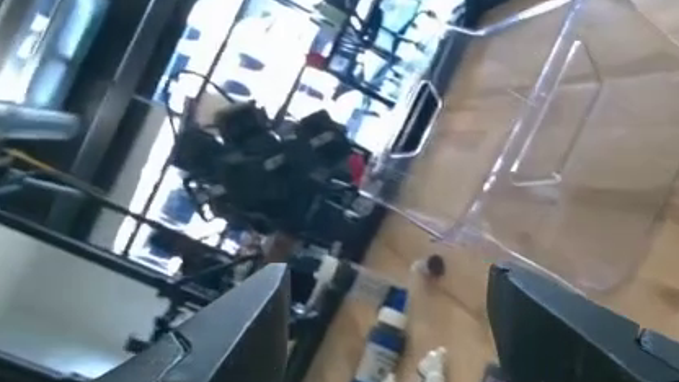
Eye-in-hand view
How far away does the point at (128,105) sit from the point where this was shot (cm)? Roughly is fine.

Around 372 centimeters.

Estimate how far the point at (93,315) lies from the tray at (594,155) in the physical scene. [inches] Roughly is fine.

Best guess: 141 inches.

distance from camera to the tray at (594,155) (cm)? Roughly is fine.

Roughly 36 centimeters.

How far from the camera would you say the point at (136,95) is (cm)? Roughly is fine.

Maybe 371 centimeters.

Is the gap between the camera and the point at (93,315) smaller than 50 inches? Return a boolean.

false

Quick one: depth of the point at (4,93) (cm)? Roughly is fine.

Somewhere near 330 centimeters.

